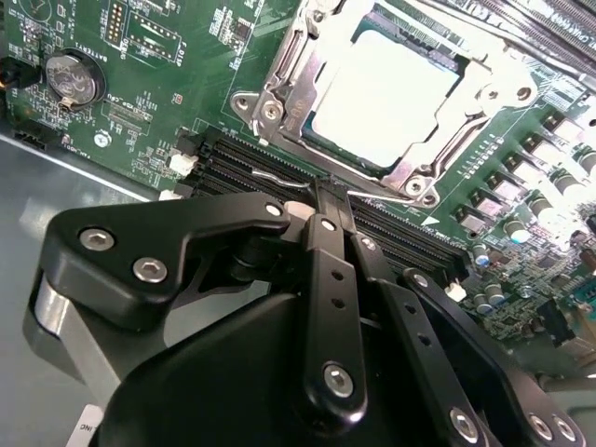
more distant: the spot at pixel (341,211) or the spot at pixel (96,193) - The spot at pixel (96,193).
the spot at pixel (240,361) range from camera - 6.8cm.
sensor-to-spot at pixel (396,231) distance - 18.2cm.
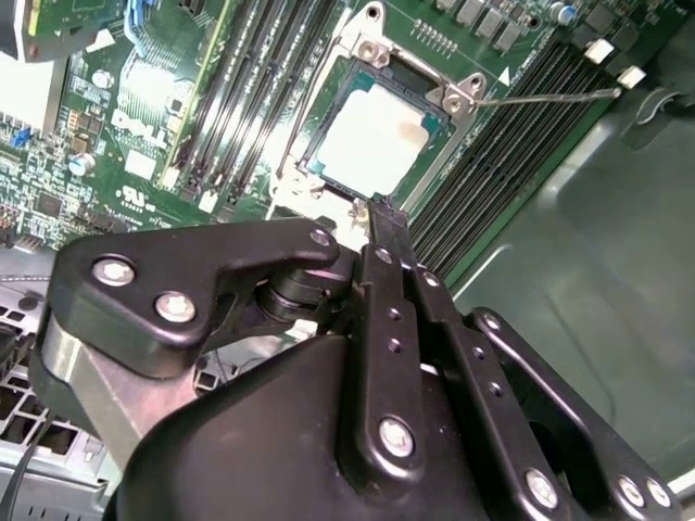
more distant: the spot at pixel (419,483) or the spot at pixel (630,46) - The spot at pixel (630,46).
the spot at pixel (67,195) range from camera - 22.4cm.
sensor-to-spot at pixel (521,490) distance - 6.5cm.
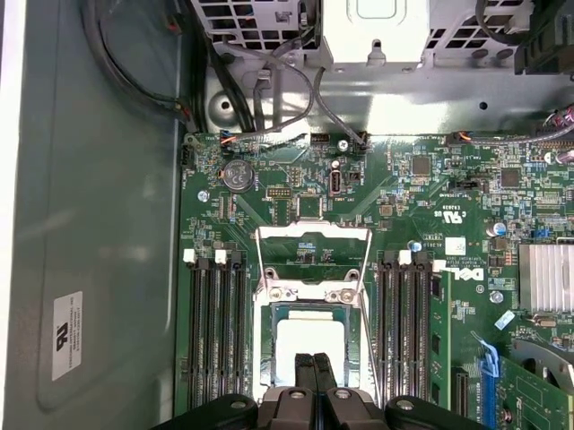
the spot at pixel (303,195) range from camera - 24.1cm.
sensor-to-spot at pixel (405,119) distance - 25.3cm.
